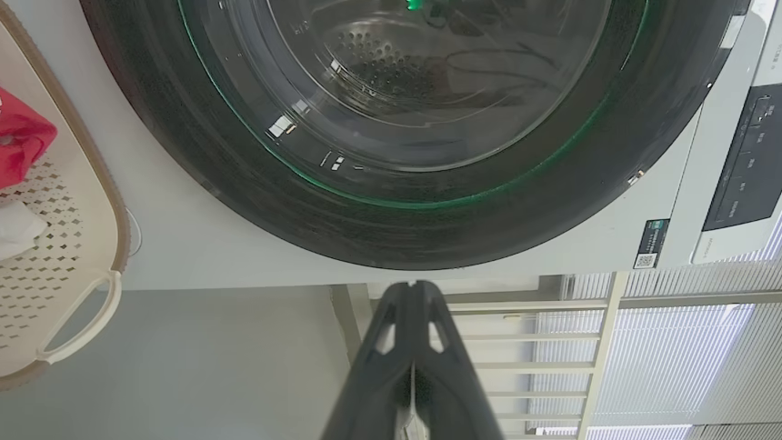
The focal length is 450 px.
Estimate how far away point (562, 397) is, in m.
1.86
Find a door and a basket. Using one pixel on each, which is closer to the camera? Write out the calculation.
Door: pixel (193, 122), depth ~ 37.9 cm
Basket: pixel (94, 194), depth ~ 45.7 cm
Compare the depths: 37.9 < 45.7
Closer: door
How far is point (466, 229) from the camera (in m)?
0.42
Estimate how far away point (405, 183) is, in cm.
42.1
